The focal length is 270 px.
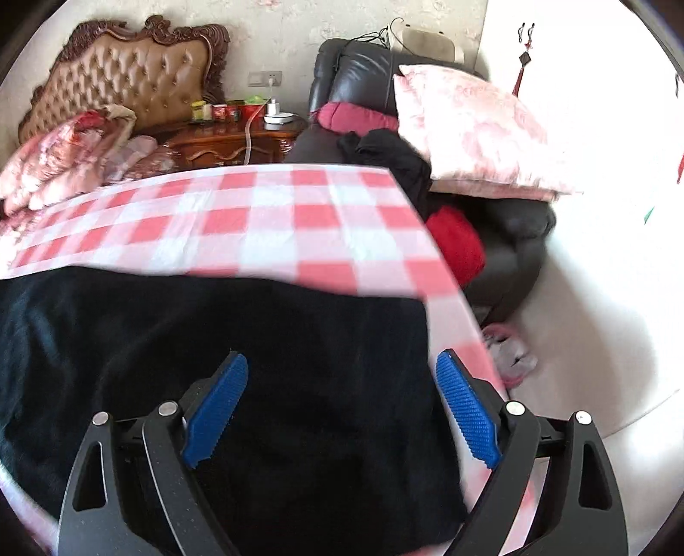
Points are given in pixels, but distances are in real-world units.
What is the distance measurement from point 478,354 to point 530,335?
2.675 ft

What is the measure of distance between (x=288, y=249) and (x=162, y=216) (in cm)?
21.2

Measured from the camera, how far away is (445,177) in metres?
0.616

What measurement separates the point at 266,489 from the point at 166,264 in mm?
252

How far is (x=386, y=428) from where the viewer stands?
0.146 m

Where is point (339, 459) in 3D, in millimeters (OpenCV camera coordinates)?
(-2, 106, 129)

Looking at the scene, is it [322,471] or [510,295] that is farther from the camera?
[510,295]

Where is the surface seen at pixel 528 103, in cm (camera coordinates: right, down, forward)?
(76.1, -72.8, 70.5)

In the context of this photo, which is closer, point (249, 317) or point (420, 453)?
point (420, 453)

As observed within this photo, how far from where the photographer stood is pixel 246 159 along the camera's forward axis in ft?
3.162

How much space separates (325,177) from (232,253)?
8.68 inches

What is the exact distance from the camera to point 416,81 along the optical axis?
2.240 feet

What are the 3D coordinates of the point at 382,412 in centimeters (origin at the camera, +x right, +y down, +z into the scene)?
(2.5, 8.5, 15.2)

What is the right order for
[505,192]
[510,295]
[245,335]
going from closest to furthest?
[245,335] < [505,192] < [510,295]

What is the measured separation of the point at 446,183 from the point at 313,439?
71.1cm

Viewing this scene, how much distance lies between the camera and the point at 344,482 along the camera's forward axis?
0.119 metres

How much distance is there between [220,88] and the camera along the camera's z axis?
3.419 feet

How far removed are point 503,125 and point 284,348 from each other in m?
0.793

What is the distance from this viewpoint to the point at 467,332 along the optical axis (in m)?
0.239

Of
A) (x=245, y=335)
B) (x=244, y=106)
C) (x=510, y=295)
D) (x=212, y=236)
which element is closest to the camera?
(x=245, y=335)

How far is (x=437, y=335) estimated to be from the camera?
234 millimetres

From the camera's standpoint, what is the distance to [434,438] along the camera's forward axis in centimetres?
14.3

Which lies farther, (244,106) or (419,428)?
(244,106)
